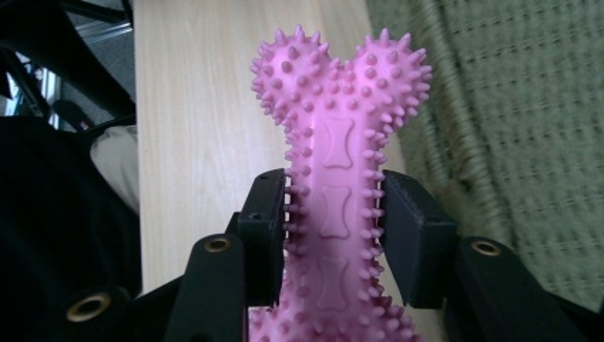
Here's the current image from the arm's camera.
- Which is further off, the spot at pixel (x=103, y=30) or the pink spiky bone toy seen at (x=341, y=193)?
[A] the pink spiky bone toy seen at (x=341, y=193)
[B] the spot at pixel (x=103, y=30)
- [B]
- How much distance lies between the spot at pixel (x=59, y=103) and the pink spiky bone toy seen at (x=341, y=193), point to point?
[A] 95.1 cm
[B] 144.3 cm
- [B]
- Seen from the camera, which is farther off, the spot at pixel (x=289, y=111) or the spot at pixel (x=54, y=161)?
[A] the spot at pixel (x=289, y=111)
[B] the spot at pixel (x=54, y=161)
- [B]
- Let me know the depth of the spot at pixel (x=34, y=268).
[A] 58.1 cm
[B] 29.6 cm
- [B]
